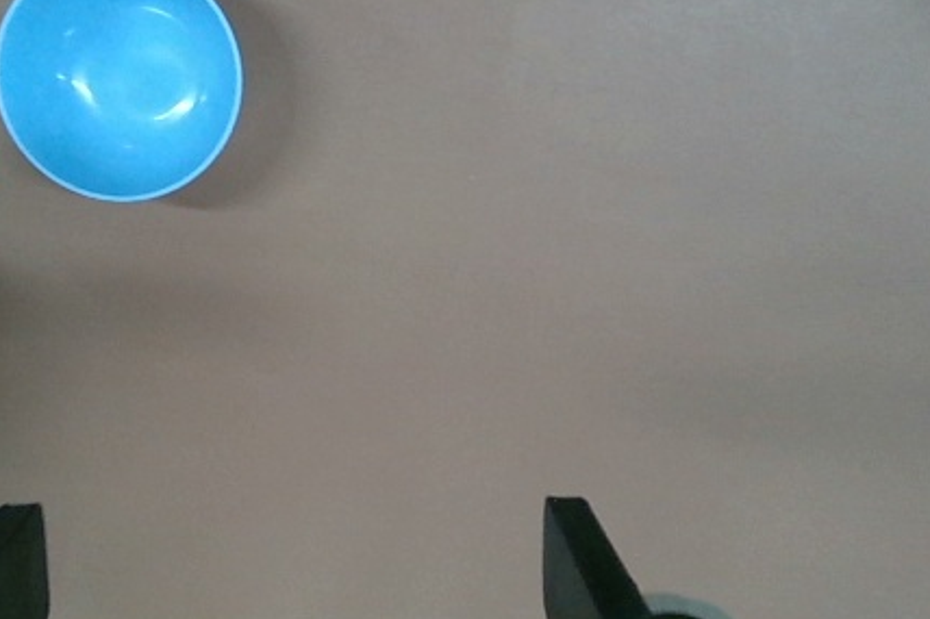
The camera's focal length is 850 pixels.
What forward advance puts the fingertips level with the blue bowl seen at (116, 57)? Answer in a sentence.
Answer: For the fingertips to be even with the blue bowl seen at (116, 57), the arm must advance 34.0 cm.
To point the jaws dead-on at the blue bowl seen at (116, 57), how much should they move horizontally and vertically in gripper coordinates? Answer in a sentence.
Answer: In the gripper's own frame, pointing the fingers straight at the blue bowl seen at (116, 57) calls for a shift of 12.9 cm to the left and 11.5 cm up.
